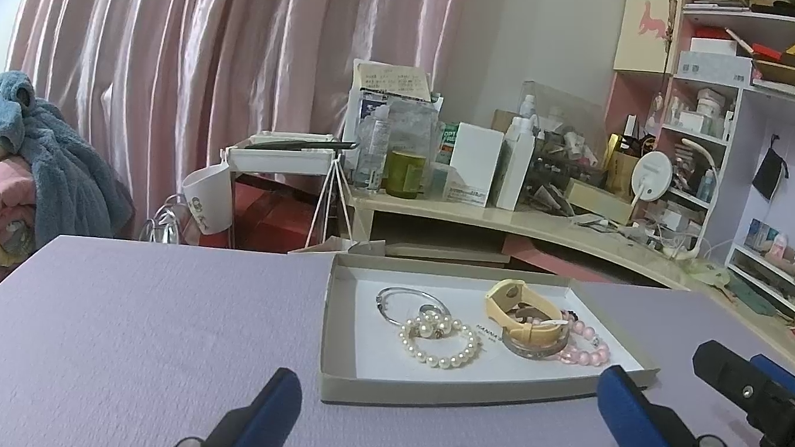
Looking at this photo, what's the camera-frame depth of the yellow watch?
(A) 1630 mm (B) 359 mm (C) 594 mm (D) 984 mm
(B)
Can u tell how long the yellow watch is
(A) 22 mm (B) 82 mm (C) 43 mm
(B)
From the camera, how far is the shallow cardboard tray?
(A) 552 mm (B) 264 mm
(B)
